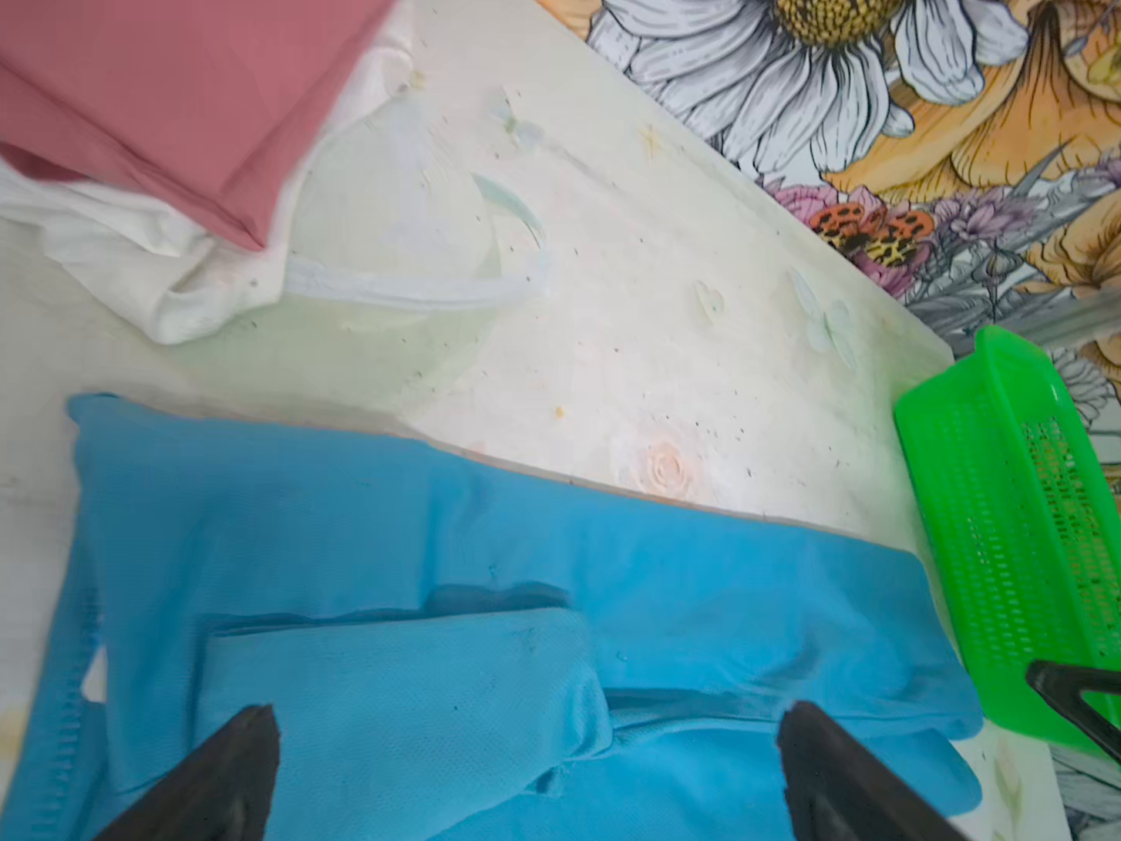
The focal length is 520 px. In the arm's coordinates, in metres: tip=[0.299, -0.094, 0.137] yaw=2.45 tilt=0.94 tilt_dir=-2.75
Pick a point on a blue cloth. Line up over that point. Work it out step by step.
Blue cloth: pixel (531, 659)
Where the gripper would land: (372, 688)
Gap right in the picture ≈ 0.063 m
Gap up in the picture ≈ 0.007 m
Picture right, in the arm's axes = (cos(yaw), sin(yaw)) = (cos(2.45), sin(2.45)) = (-0.770, 0.638)
Picture up, in the arm's axes = (-sin(yaw), cos(yaw)) = (-0.638, -0.770)
Move = gap right · picture right + gap up · picture up = 0.063 · (-0.770, 0.638) + 0.007 · (-0.638, -0.770) = (-0.053, 0.035) m
New position = tip + move = (0.299, -0.094) + (-0.053, 0.035) = (0.246, -0.059) m
Length of the move = √((-0.053)² + 0.035²) = 0.064 m
Lined up to begin with (within 0.02 m)? 0.064 ≥ 0.02, so no
